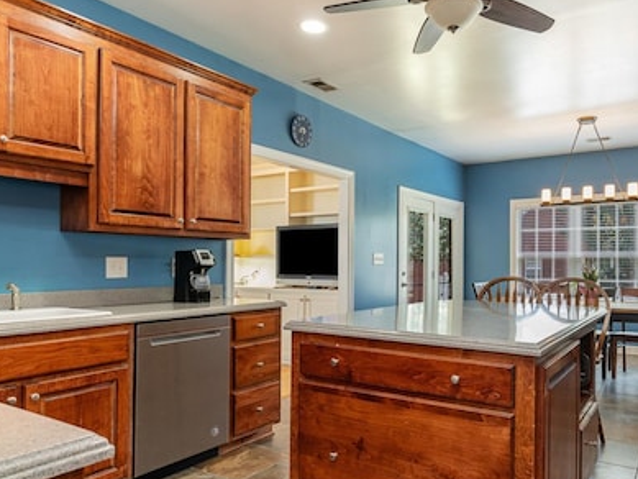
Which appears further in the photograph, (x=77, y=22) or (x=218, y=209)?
(x=218, y=209)

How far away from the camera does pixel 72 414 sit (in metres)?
2.41

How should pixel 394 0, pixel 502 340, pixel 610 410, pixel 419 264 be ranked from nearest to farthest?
1. pixel 502 340
2. pixel 394 0
3. pixel 610 410
4. pixel 419 264

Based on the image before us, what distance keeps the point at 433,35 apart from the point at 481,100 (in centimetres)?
210

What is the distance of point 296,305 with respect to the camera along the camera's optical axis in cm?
536

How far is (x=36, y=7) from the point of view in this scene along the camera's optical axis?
256 centimetres

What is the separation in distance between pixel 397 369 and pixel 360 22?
225 centimetres

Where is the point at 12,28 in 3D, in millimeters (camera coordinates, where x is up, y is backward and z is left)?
(909, -2486, 1307)

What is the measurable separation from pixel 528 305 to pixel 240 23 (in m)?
2.40

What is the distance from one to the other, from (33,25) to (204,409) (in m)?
2.01

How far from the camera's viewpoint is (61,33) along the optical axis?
2.65m

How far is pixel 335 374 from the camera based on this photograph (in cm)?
198

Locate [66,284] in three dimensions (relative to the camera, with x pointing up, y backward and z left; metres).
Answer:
(-0.24, -2.98, 1.32)

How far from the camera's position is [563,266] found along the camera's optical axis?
21.8ft

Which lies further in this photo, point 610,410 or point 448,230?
point 448,230

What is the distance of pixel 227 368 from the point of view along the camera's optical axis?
3.04m

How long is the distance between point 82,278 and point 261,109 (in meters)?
1.83

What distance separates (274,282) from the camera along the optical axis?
5.96 meters

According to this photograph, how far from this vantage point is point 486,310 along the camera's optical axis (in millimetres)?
2458

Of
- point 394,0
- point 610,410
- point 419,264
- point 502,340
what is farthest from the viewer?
point 419,264

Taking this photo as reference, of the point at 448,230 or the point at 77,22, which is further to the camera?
the point at 448,230

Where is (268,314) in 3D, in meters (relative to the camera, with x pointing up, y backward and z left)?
(-0.46, -3.30, 0.30)

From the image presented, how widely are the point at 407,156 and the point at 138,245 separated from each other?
357 cm
